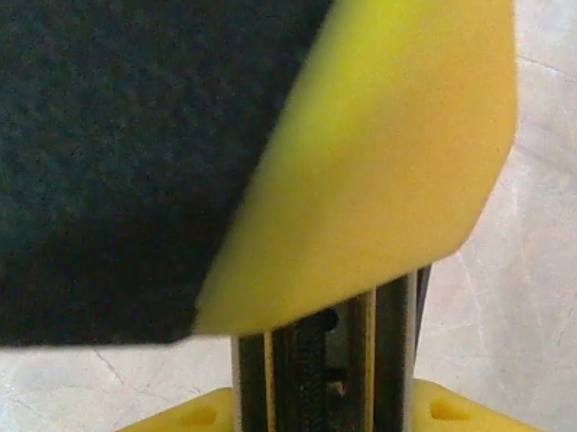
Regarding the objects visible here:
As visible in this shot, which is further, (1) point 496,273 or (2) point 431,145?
(1) point 496,273

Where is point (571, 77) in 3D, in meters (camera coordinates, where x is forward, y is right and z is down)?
(0.227, 0.116, -0.057)

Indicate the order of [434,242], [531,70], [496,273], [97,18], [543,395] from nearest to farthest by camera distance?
[97,18] → [434,242] → [543,395] → [496,273] → [531,70]

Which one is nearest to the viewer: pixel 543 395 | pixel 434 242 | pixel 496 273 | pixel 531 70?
pixel 434 242

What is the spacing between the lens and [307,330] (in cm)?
6.7

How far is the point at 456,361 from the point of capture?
0.176 metres

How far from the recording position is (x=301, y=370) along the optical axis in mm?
68

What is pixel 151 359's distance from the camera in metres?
0.194

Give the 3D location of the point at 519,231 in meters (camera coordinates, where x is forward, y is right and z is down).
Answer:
(0.195, 0.081, 0.006)

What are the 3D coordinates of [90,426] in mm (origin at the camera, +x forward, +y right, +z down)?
(186, -64, 68)

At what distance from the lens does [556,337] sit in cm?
17.4

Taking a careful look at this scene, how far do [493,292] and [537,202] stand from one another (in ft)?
0.129

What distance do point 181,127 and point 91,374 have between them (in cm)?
18.3

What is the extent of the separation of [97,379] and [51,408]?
17 mm

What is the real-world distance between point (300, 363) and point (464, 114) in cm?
3.6

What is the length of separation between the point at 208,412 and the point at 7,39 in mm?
65

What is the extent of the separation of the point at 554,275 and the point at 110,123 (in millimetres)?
183

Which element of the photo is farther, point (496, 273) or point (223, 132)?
point (496, 273)

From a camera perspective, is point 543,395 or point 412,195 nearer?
point 412,195

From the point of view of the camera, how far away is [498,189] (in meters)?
0.207

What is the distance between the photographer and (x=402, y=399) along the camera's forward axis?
6.7 centimetres

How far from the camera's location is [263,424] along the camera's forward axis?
6.8 cm

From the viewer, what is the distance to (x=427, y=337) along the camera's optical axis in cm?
18.2
